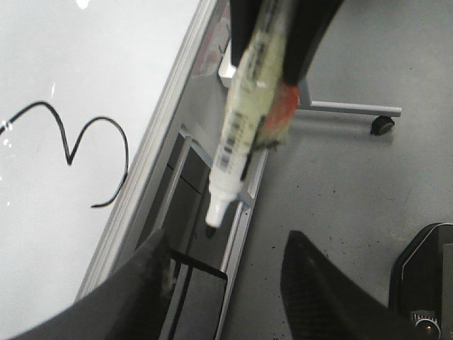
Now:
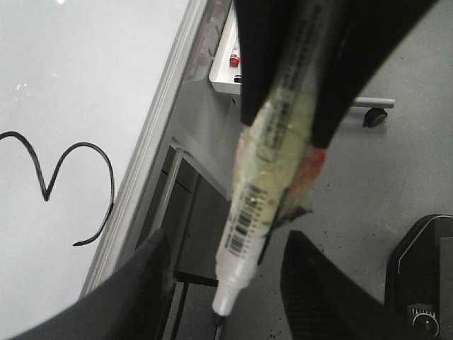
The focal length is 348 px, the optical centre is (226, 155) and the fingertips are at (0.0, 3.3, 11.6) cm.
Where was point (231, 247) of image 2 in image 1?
[220, 164]
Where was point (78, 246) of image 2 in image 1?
[95, 208]
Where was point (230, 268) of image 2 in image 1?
[219, 182]
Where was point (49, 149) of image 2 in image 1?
[74, 119]
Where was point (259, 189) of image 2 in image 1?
[241, 114]
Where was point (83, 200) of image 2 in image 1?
[101, 167]
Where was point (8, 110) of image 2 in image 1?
[40, 82]
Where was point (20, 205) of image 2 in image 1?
[46, 167]
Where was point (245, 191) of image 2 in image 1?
[232, 118]
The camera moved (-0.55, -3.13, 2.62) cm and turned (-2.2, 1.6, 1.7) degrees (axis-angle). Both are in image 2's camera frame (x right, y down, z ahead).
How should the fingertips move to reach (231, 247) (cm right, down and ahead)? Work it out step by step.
Same point in image 1: (220, 164)
Lens distortion: small
With the camera's turn undone = (220, 164) rotated by (2.2, -1.6, -1.7) degrees = (210, 151)
Parallax in y = 151 - 247 = -96 px
Pixels from centre = 151 - 155 = -4 px
Depth = (focal length * move down - pixels from centre * move ahead) / parallax = (348 * (-3.13) - (-4) * 2.62) / (-96) = (-1089.24 - (-10.48)) / (-96) = -1078.76 / (-96) = 11.2 cm
Right of the camera = (x - centre x) * depth / focal length = (231 - 226) * 11.2 / 348 = 0.2 cm
Down from the camera = (y - centre y) * depth / focal length = (247 - 155) * 11.2 / 348 = 3.0 cm
From the fingertips = (right, down, depth) - fingertips = (0.2, 3.0, 11.2) - (0.0, 3.3, 11.6) = (0.2, -0.3, -0.4) cm
Between the fingers? yes
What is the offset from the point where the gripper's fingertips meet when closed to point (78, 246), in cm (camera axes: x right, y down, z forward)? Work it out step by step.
Same point in image 1: (95, 208)
Lens distortion: small
With the camera's turn undone = (95, 208) rotated by (2.2, -1.6, -1.7) degrees = (86, 199)
Parallax in y = 199 - 246 = -47 px
Pixels from centre = 199 - 155 = 44 px
Depth = (focal length * move down - pixels from centre * move ahead) / parallax = (348 * (-3.13) - 44 * 2.62) / (-47) = (-1089.24 - 115.28) / (-47) = -1204.52 / (-47) = 25.6 cm
Right of the camera ~ -10.7 cm
Down from the camera ~ 6.6 cm
From the fingertips = (right, down, depth) - fingertips = (-10.7, 6.6, 25.6) - (0.0, 3.3, 11.6) = (-10.7, 3.3, 14.0) cm
Between the fingers? no
